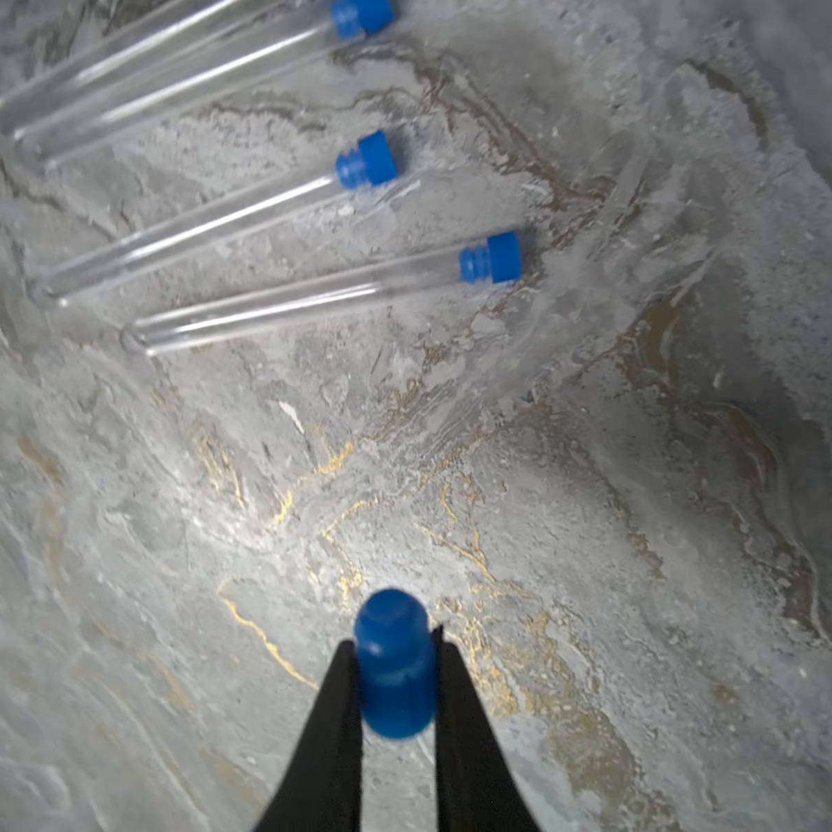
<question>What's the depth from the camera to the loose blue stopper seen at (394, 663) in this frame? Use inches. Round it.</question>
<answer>3</answer>
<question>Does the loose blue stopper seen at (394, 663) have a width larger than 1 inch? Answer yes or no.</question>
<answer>No.</answer>
